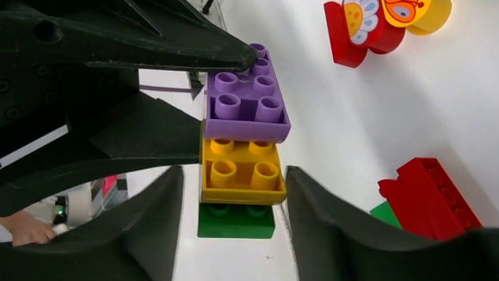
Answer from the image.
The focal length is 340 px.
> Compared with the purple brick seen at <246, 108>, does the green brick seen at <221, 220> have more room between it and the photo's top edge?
yes
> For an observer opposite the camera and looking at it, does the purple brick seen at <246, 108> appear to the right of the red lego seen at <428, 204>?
yes
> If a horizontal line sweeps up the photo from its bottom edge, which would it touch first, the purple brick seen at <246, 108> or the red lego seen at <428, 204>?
the red lego
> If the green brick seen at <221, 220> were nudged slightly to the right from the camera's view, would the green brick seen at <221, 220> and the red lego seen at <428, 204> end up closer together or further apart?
closer together
